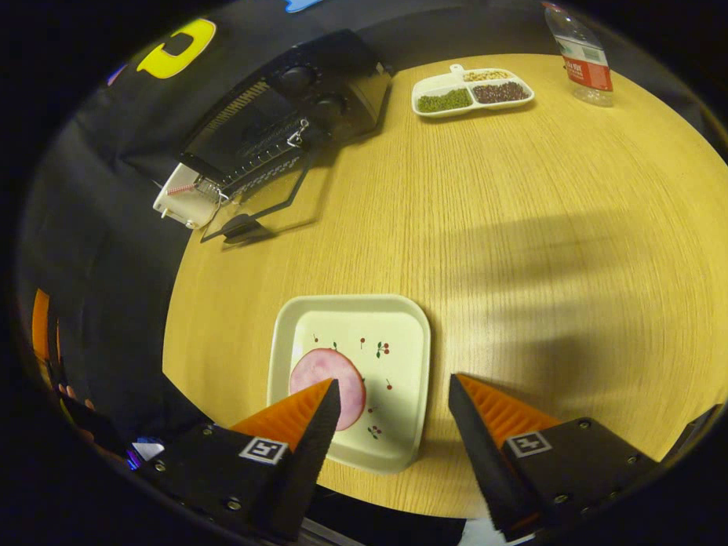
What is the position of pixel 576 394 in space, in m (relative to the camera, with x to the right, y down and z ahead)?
(0.125, 0.084, 0.092)

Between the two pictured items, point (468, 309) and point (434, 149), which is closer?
point (468, 309)

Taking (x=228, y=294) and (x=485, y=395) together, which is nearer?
(x=485, y=395)

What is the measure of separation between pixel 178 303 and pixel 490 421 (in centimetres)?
68.4

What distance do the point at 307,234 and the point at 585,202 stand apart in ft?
0.889

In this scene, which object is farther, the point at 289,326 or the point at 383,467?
the point at 289,326

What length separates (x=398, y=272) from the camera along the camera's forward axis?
0.633 ft

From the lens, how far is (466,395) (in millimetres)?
106

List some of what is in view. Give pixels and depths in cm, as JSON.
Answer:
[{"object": "oven", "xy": [284, 116], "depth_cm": 34.7}, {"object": "square white plate", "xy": [394, 359], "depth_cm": 16.7}]

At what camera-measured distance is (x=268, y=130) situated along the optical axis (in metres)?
0.363

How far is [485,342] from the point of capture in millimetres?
139

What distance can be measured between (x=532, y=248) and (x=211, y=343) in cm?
43.0

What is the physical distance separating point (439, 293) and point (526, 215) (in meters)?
0.093

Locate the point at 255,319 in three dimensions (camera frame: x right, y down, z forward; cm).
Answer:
(-13.2, 6.2, 27.7)

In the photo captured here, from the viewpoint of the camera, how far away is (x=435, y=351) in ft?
0.506

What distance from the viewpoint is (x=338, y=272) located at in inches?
8.95

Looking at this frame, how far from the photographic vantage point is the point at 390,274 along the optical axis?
0.643 feet

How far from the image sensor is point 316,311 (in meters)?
0.220
